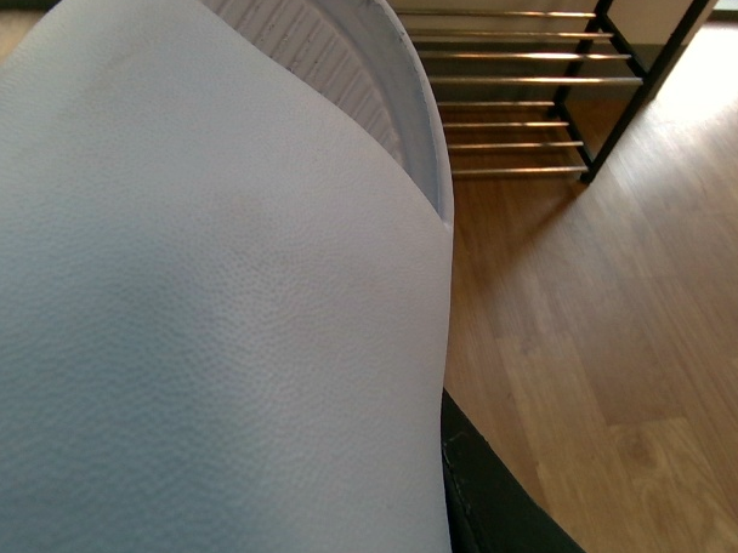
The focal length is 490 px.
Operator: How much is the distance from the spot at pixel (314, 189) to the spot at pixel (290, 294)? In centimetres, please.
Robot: 1.6 cm
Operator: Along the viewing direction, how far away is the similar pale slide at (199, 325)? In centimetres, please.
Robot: 5.7 cm
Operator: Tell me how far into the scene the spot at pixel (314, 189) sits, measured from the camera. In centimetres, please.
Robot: 6.7 cm
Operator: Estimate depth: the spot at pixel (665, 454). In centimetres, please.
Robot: 54.3 cm
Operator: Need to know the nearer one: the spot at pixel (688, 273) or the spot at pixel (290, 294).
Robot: The spot at pixel (290, 294)
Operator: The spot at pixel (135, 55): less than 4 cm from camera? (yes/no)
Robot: No
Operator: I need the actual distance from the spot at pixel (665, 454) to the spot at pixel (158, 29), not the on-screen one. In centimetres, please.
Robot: 64.5 cm
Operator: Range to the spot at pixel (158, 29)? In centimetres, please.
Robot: 7.1 cm
